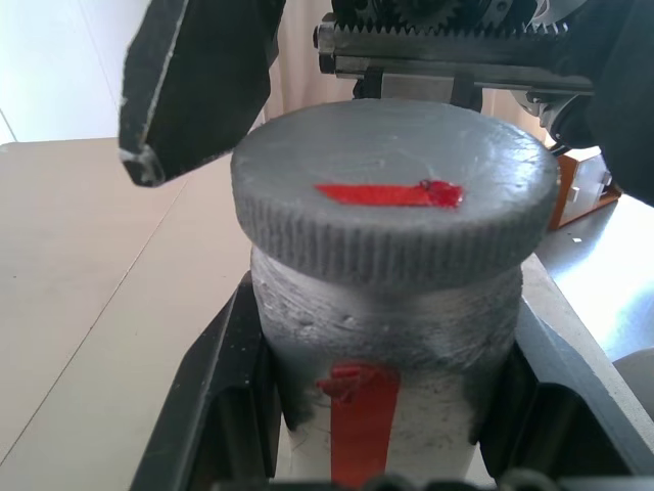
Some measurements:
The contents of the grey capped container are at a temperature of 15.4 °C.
1. Distance from camera to point (336, 384): does it exceed 1 inch? True or false?
True
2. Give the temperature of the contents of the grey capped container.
15.4 °C
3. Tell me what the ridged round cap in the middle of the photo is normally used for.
Closing a container
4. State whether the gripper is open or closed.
The gripper is open.
5. Depth to the jar @ (408, 348), please. Answer in inches. Just the number.
2.2
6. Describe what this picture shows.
A grey, ridge-capped cylindrical container marked with red strips stands upright in a black holder, with dark gripper parts above and around it.
